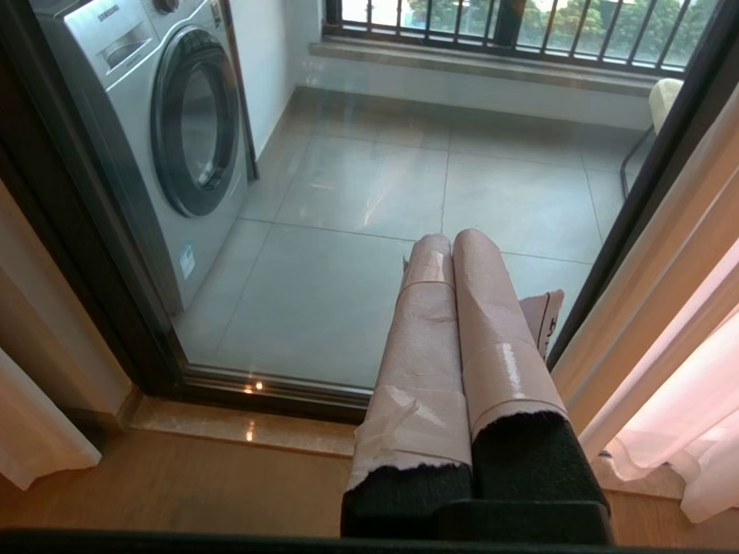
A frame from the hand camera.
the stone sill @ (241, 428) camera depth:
107.4 cm
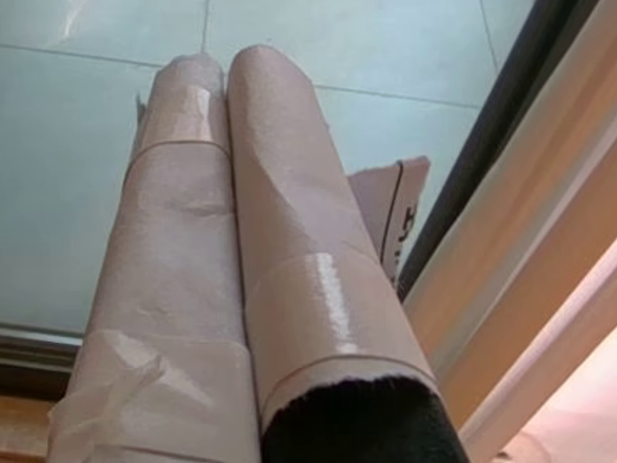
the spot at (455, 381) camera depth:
79.3 cm
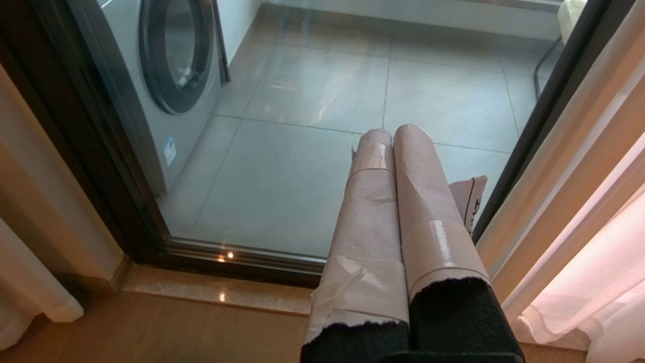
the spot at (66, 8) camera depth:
71.8 cm
